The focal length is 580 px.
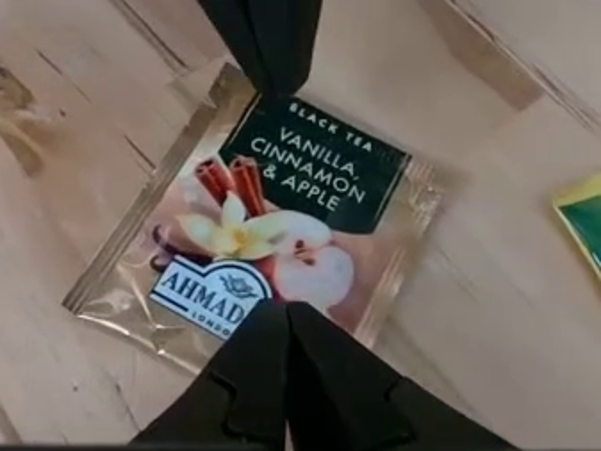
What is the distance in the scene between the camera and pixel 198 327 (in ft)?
0.414

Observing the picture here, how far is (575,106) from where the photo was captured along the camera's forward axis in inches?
6.71

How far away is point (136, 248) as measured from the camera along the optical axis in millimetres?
133

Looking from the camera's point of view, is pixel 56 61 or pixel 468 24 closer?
pixel 56 61

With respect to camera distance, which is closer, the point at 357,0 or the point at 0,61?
the point at 0,61

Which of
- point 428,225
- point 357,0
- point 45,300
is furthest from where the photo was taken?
point 357,0

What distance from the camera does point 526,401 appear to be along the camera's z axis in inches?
5.26

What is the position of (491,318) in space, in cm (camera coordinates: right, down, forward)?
(4.4, 2.2, 14.0)

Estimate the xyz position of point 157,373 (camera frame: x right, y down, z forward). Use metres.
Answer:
(-0.031, 0.032, 0.124)

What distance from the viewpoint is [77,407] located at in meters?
0.118

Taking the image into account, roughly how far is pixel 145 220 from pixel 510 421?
9.4cm

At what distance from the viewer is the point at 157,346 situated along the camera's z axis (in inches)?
4.92

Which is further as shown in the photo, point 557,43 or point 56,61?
point 557,43

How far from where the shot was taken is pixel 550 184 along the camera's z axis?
0.158m

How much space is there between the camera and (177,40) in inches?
6.38

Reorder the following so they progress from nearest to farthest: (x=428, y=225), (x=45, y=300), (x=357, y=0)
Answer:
(x=45, y=300) < (x=428, y=225) < (x=357, y=0)

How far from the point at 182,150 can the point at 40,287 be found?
49 mm

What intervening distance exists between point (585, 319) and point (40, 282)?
12.9 cm

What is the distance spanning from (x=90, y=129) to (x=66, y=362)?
0.199ft

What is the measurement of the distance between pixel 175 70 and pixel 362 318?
0.084 m

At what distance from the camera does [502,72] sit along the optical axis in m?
0.173

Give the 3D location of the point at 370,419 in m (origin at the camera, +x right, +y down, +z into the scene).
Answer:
(0.007, 0.021, 0.064)
